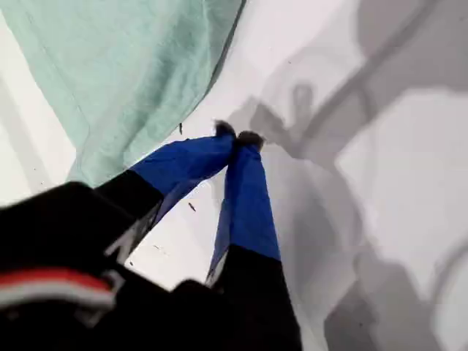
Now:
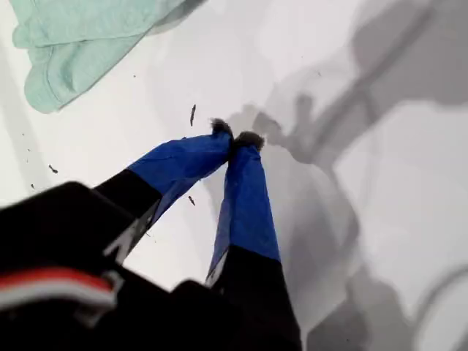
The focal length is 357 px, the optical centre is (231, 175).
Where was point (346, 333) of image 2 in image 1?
[359, 318]
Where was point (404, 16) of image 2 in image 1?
out of view
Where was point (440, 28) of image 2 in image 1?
out of view
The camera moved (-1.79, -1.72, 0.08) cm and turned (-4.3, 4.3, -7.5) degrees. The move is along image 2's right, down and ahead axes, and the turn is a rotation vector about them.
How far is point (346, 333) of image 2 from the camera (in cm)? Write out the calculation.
Same point in image 1: (359, 318)
Lens distortion: small
Without the rotation = (359, 318) rotated by (4.3, -4.3, 7.5) degrees = (310, 298)
Parallax in x = 310 − 346 = -36 px
Pixels from centre = 310 − 231 = 79 px
Depth = (focal length × move right − pixels from centre × move ahead) / parallax = (357 × (-1.79) − 79 × 0.08) / (-36) = (-639.03 − 6.32) / (-36) = -645.35 / (-36) = 17.9 cm
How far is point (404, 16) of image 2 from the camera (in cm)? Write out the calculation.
Same point in image 1: out of view, so can't triangulate
Depth by eye ≈ 14.2 cm
